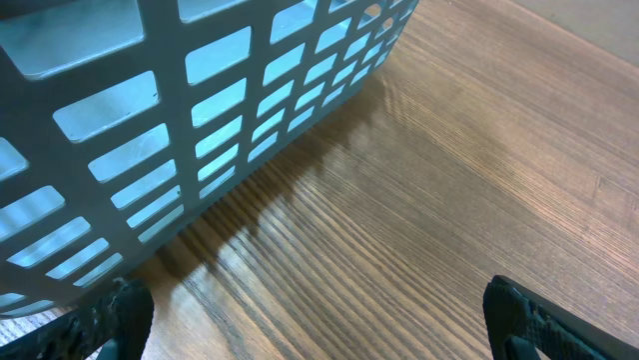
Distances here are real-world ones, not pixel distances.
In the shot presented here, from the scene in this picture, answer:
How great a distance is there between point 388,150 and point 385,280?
0.119 metres

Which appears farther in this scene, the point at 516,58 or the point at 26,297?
the point at 516,58

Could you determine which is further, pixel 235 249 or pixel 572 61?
pixel 572 61

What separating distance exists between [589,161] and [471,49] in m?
0.189

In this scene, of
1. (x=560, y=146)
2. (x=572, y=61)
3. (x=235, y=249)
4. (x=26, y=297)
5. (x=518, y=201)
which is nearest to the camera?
(x=26, y=297)

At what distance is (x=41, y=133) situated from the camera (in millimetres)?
83

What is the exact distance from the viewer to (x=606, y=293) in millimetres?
254

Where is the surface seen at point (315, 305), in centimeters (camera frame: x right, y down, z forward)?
(-0.4, 8.1, 21.1)

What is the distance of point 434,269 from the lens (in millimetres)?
240

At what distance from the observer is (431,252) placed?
0.809ft

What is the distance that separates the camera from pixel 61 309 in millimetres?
181

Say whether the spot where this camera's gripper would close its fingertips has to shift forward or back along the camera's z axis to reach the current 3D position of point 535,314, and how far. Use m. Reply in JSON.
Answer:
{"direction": "back", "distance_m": 0.021}

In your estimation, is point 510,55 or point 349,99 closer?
point 349,99

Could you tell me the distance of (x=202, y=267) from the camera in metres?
0.211

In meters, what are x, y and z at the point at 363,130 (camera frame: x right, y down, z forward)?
(0.040, -0.047, 0.302)

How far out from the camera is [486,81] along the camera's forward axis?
1.249ft

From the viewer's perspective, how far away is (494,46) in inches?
16.78

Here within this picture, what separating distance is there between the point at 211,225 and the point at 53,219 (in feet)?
0.390

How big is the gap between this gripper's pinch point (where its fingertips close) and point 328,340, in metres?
0.125

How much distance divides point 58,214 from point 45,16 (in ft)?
0.953

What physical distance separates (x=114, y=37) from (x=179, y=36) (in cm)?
26.3

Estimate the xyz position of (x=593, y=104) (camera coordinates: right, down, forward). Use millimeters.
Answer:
(337, -94, 396)

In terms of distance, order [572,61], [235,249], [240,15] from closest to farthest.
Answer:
[240,15] → [235,249] → [572,61]

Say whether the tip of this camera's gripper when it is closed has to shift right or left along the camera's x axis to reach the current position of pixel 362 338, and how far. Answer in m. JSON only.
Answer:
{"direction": "right", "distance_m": 0.028}

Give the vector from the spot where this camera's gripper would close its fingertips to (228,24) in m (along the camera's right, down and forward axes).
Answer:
(-0.029, -0.084, 0.009)

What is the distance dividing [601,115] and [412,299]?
1.167 feet

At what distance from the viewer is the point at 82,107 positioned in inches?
9.60
